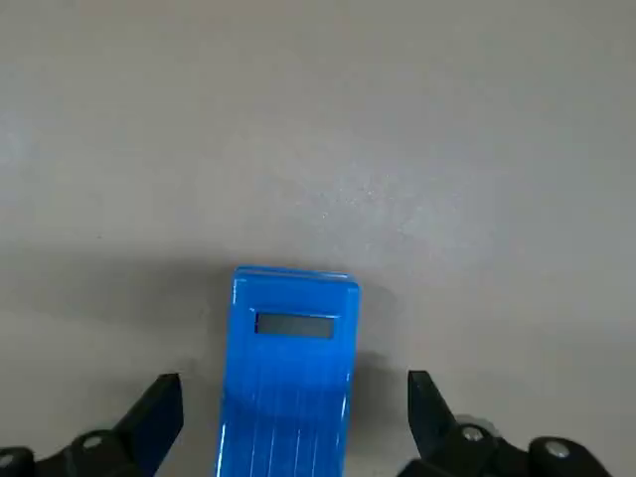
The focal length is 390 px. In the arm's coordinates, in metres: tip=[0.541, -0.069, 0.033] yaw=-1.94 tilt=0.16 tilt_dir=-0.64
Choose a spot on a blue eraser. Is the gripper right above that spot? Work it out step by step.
Blue eraser: at (289, 369)
Spot straight below the gripper: (298, 374)
Error right in the picture ≈ -0.003 m
Error up in the picture ≈ 0.004 m
Picture right, in the arm's axes = (cos(yaw), sin(yaw)) = (cos(-1.94), sin(-1.94)) = (-0.361, -0.933)
Picture up, in the arm's axes = (-sin(yaw), cos(yaw)) = (0.933, -0.361)
Move = error right · picture right + error up · picture up = -0.003 · (-0.361, -0.933) + 0.004 · (0.933, -0.361) = (0.005, 0.001) m
New position = tip + move = (0.541, -0.069) + (0.005, 0.001) = (0.546, -0.068) m
Length of the move = √(0.005² + 0.001²) = 0.005 m
Lined up (within 0.02 m)? 0.005 < 0.02, so yes
